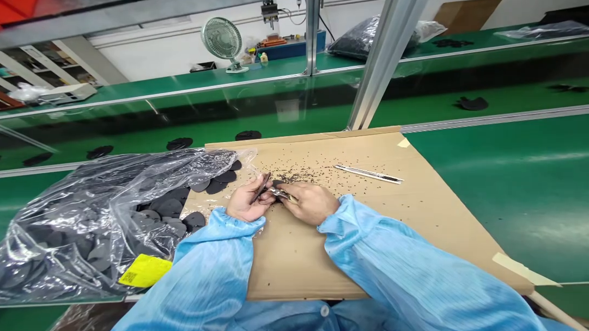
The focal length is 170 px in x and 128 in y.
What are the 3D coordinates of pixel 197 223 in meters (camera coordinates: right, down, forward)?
(-0.205, 0.162, 0.347)

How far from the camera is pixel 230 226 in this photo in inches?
9.98

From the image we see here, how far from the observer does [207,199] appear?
0.382 meters

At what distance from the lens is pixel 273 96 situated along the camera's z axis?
4.401 ft

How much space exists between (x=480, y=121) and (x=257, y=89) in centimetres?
119.5

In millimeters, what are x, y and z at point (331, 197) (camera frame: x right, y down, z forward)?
(60, 71, 302)

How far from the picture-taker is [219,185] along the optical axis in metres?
0.407

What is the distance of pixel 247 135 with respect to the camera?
0.538 meters

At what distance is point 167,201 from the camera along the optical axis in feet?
1.176

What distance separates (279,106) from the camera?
1.334m

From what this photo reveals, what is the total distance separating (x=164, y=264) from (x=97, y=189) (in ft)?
1.004

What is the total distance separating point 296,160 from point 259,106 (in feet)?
3.772

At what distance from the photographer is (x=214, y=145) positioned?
1.599 feet

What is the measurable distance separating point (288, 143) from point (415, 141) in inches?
12.82

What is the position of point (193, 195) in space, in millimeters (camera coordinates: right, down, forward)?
(-242, 95, 386)

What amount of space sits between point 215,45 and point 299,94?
0.839 metres

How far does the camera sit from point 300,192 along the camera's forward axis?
0.959 ft
